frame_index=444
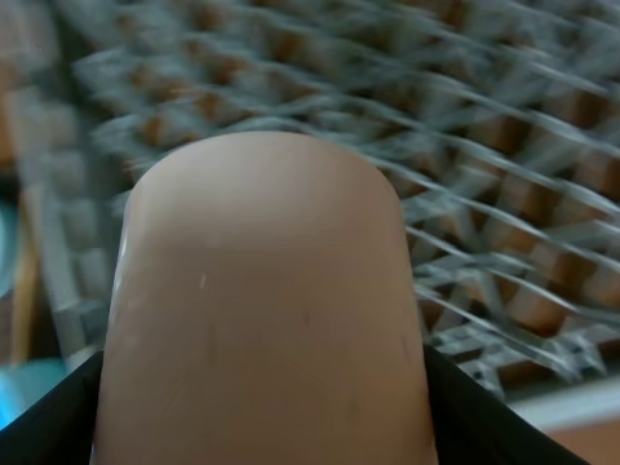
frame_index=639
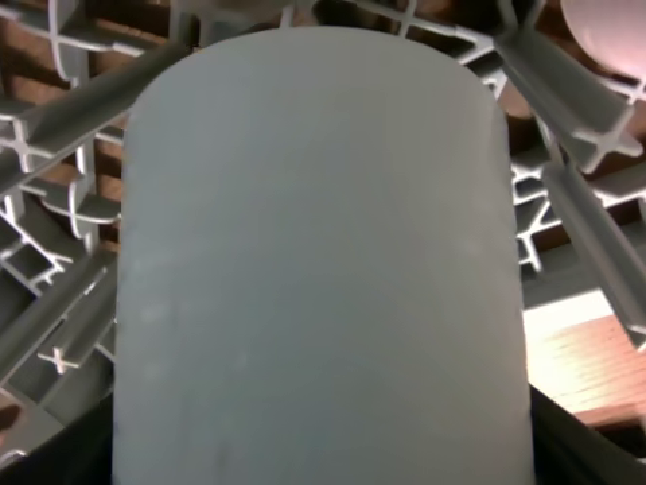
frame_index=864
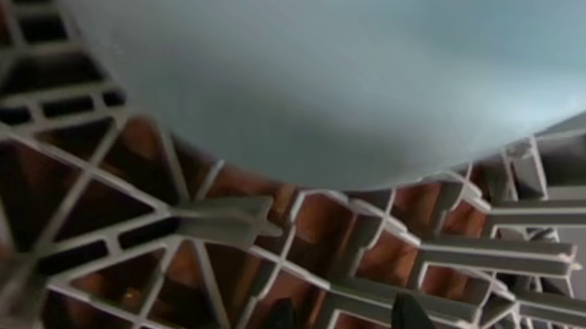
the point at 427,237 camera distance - 230 mm
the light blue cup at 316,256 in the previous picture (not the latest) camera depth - 58 mm
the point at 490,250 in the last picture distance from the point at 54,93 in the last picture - 170 mm
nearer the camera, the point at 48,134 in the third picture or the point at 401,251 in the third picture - The point at 48,134 in the third picture
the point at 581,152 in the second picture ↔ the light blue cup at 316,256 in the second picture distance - 59 mm
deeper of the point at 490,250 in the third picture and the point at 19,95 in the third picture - The point at 490,250 in the third picture
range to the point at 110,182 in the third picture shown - 166 mm
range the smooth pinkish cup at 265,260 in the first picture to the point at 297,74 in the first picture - 301 mm
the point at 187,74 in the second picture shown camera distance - 69 mm
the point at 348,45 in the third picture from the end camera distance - 339 mm
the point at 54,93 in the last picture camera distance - 154 mm
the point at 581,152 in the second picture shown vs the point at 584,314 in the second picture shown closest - The point at 581,152 in the second picture shown
